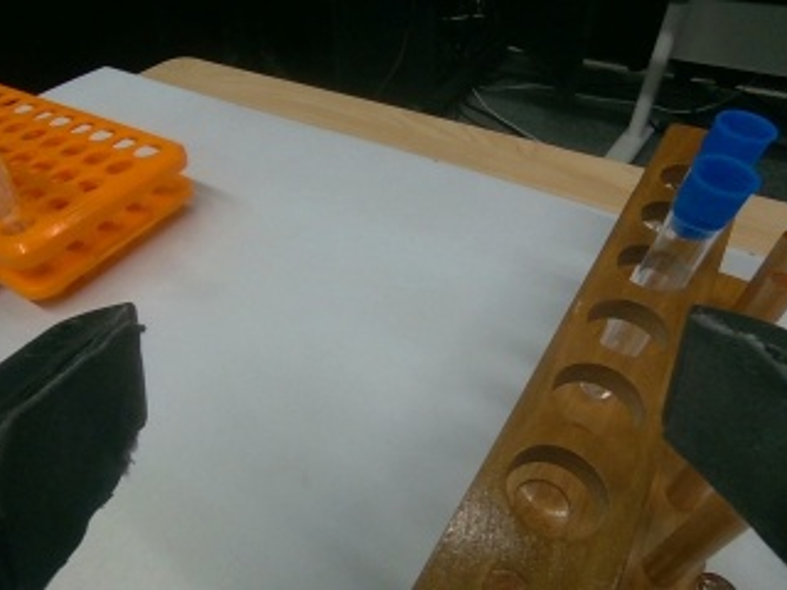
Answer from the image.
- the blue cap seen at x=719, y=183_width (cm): 1.5
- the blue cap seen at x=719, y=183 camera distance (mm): 142
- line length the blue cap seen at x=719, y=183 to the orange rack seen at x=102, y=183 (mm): 296
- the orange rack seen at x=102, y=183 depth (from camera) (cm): 30.8
